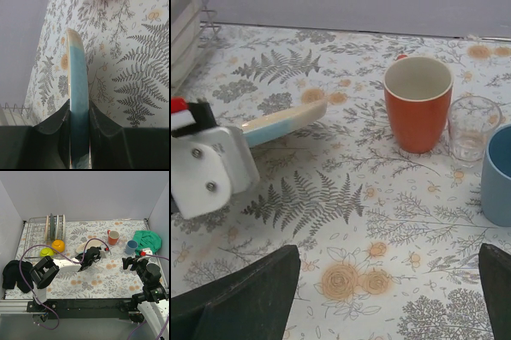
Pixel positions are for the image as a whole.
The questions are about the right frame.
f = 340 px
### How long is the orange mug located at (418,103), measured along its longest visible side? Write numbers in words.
Twelve centimetres

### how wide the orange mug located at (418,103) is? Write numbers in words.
Seven centimetres

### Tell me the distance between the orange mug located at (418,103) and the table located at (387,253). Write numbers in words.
Seventeen centimetres

